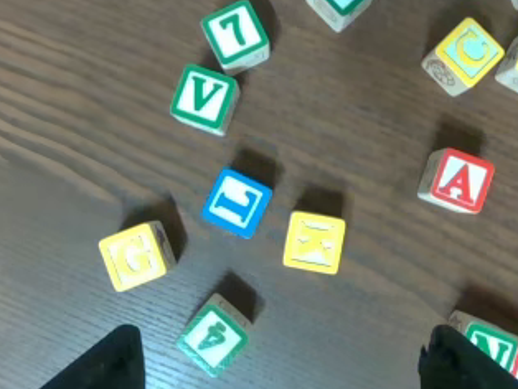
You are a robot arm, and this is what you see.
Suppose something hits the red-lettered wooden cube at x=457, y=175 on the side next to the yellow cube at x=310, y=251. Does the red-lettered wooden cube at x=457, y=175 move right or left in the image? right
If I put my fingers on the right side of the yellow cube at x=310, y=251, from the camera's view, are they between the yellow cube at x=310, y=251 and the red-lettered wooden cube at x=457, y=175? yes
Moving your eyes upward from the bottom of the picture, which do you hit first: the red-lettered wooden cube at x=457, y=175 or the yellow cube at x=310, y=251? the yellow cube
